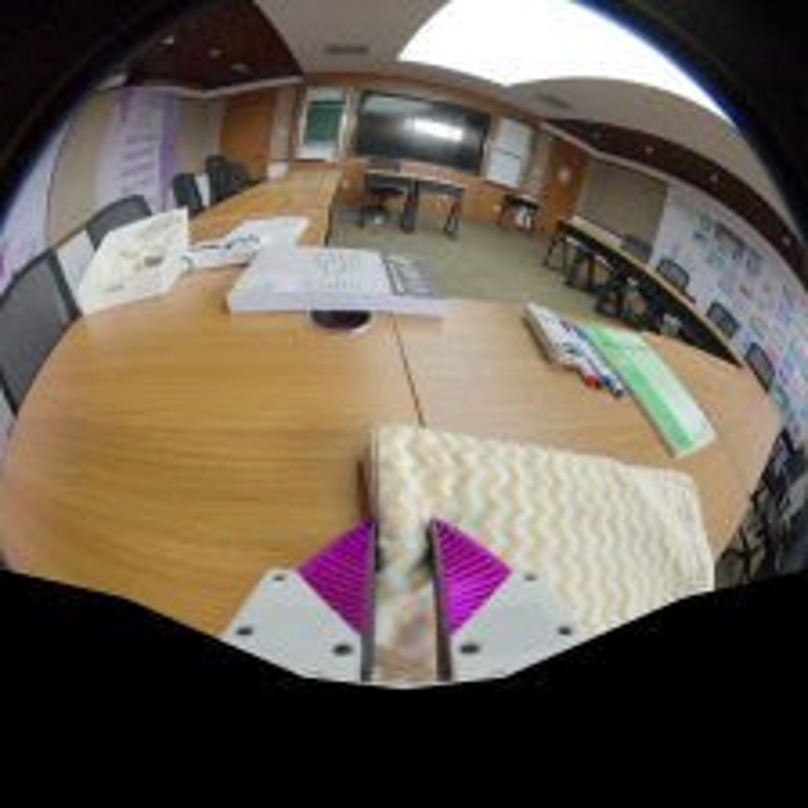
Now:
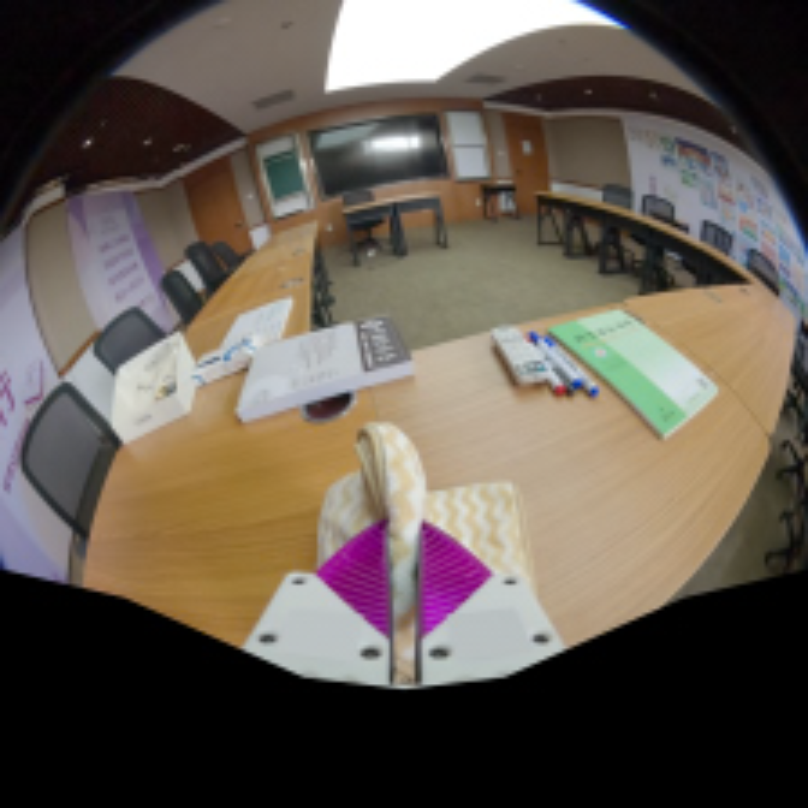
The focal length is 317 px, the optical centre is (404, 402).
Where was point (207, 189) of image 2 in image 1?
[246, 113]
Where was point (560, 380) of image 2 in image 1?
[592, 371]
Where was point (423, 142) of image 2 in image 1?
[466, 136]
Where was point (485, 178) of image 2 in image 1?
[512, 189]
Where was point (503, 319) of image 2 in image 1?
hidden
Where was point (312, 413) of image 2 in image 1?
[318, 321]
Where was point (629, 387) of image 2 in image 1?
[648, 402]
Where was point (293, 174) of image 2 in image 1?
[332, 125]
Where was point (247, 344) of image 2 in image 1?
[253, 240]
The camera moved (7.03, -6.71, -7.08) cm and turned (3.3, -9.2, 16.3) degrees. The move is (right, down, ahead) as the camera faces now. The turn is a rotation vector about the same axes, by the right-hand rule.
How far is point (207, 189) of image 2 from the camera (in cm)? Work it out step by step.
In image 1: (246, 113)
Lens distortion: too large to triangulate
Depth by eye ≈ 367.5 cm
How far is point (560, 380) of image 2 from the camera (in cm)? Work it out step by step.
In image 1: (592, 371)
Lens distortion: too large to triangulate
Depth by eye ≈ 39.9 cm
